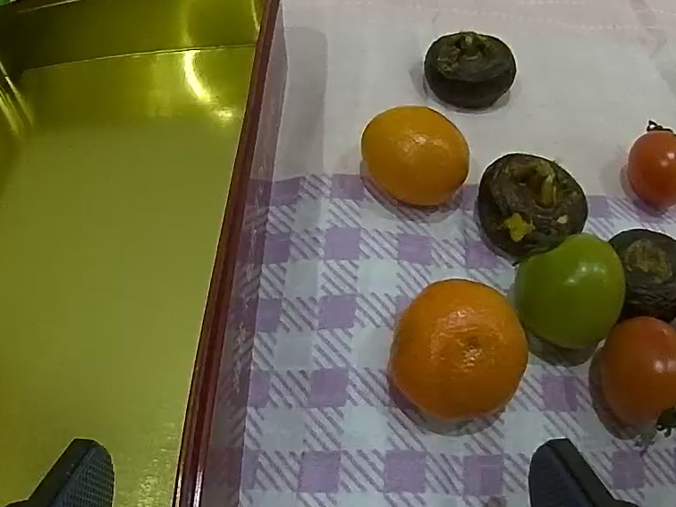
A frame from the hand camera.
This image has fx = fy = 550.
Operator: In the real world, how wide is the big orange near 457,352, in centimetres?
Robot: 4
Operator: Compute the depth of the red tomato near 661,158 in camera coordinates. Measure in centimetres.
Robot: 19
